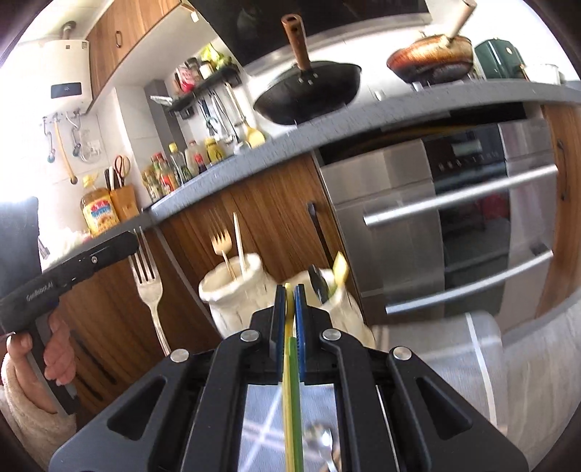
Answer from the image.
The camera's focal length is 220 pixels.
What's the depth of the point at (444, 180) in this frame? Somewhere near 328 mm.
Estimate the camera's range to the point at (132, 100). Depth: 796 mm.
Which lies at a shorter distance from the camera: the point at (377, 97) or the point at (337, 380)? That would be the point at (337, 380).
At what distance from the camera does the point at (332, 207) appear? The point at (332, 207) sits about 416 mm away.
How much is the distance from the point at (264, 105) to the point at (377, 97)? Just about 515 mm.
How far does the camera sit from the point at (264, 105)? It's 543 mm away.
